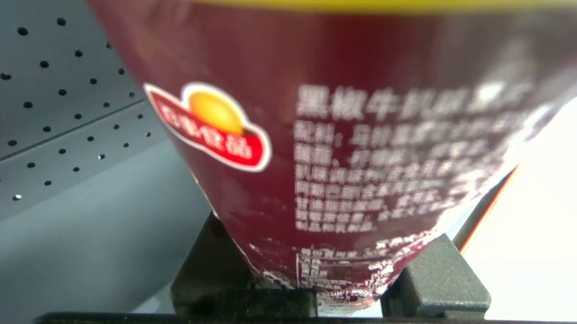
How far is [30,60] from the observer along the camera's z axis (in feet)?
0.703

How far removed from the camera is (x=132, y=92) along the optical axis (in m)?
0.280

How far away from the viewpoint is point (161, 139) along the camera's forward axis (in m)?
0.331

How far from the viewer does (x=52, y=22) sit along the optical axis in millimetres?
212

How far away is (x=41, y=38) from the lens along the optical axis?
212 mm
